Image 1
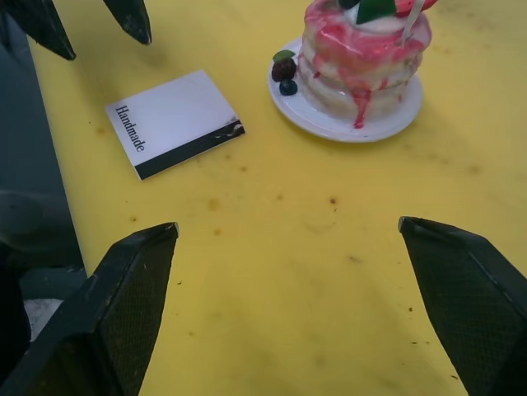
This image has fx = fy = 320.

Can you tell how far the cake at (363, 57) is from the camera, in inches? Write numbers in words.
Eight inches.

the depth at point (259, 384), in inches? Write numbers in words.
Six inches.

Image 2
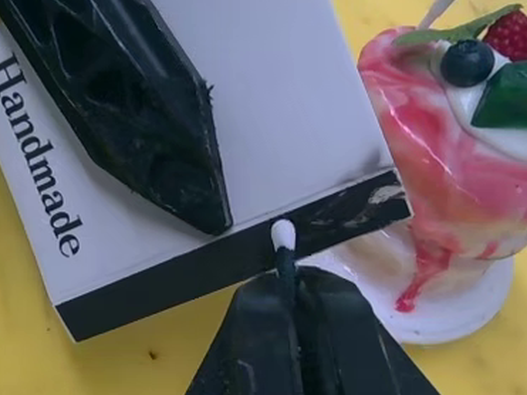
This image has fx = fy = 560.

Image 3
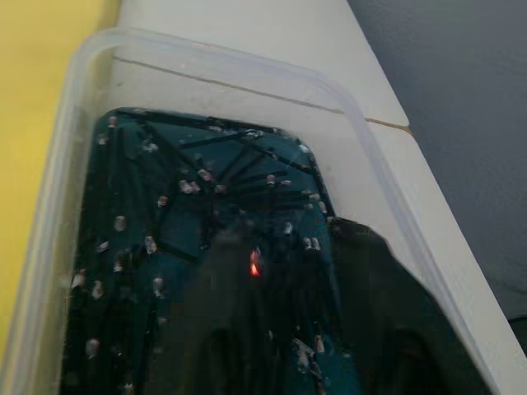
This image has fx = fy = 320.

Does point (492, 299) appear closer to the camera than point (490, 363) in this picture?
No.

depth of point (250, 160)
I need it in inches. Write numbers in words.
Six inches.

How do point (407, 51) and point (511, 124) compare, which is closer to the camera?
Point (511, 124).

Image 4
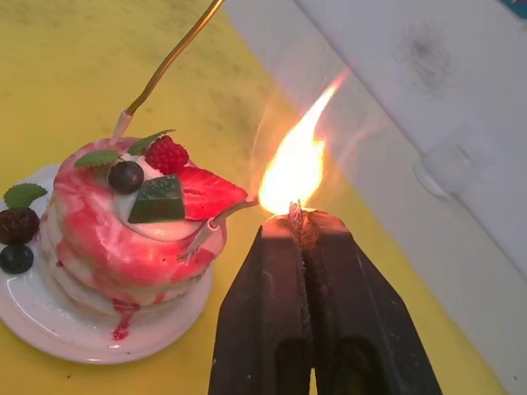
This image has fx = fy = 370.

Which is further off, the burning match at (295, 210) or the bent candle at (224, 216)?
The bent candle.

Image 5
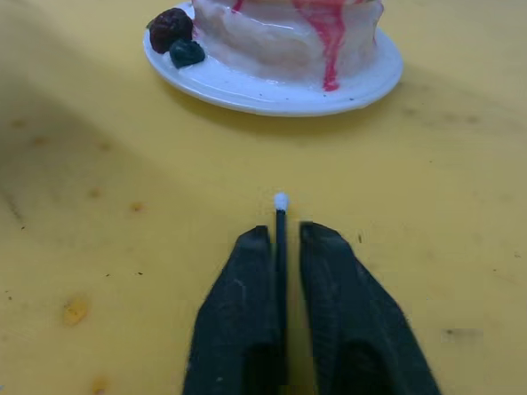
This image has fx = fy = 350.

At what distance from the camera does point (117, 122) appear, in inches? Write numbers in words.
Five inches.

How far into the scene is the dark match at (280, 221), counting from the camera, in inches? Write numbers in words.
Four inches.

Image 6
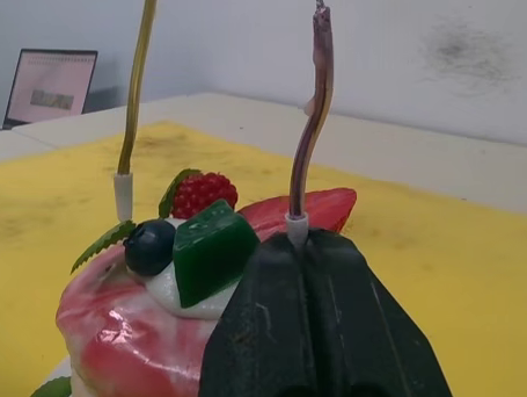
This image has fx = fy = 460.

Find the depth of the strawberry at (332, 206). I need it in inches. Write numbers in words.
Five inches.

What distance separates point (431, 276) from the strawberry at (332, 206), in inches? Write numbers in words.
Six inches.

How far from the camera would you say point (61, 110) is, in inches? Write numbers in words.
Forty inches.

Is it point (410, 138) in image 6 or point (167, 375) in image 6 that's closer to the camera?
Point (167, 375) in image 6.

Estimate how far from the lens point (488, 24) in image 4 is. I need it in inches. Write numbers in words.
Twenty inches.

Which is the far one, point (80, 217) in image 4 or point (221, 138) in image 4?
Point (221, 138) in image 4.

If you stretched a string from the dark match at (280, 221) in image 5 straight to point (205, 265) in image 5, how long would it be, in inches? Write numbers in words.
One inch.

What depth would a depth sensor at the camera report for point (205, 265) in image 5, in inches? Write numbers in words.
Four inches.

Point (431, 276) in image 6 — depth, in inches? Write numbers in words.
Ten inches.

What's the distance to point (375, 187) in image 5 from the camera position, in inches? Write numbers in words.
Five inches.

